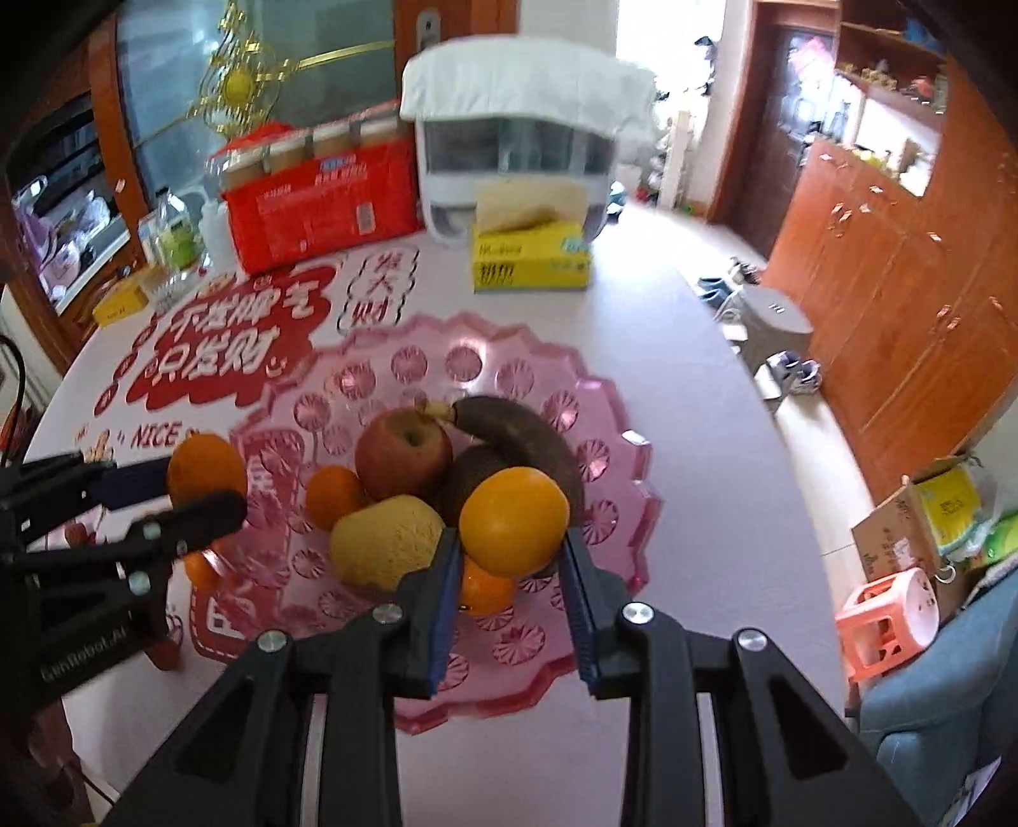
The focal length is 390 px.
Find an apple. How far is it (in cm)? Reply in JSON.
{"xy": [404, 451], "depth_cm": 22.9}
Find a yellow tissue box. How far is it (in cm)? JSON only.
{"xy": [549, 256], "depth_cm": 38.8}
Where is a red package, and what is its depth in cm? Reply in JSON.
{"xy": [358, 196], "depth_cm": 43.7}
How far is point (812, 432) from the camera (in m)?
1.226
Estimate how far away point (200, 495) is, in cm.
11.7
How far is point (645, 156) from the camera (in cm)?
231.0
